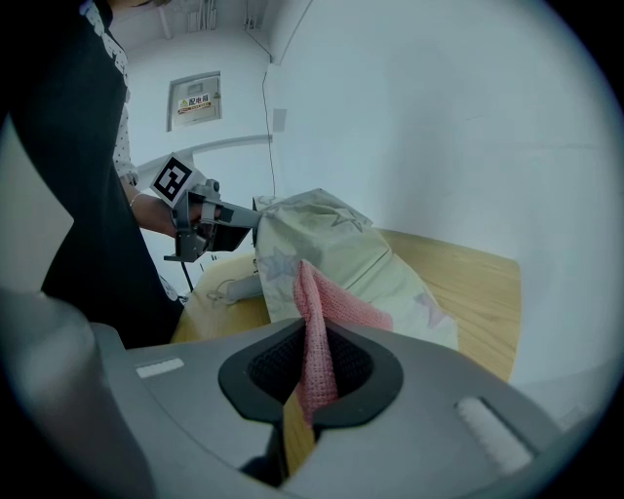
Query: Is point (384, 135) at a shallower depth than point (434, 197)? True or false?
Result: False
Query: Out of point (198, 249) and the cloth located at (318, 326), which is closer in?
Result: cloth located at (318, 326)
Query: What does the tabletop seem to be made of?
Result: Light wood or wood-look laminate
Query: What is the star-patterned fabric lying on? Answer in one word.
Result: Table
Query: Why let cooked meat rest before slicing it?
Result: To keep its juices in
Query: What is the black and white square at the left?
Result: It is a printed marker tag attached to another gripper.
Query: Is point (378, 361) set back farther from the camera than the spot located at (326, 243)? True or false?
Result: False
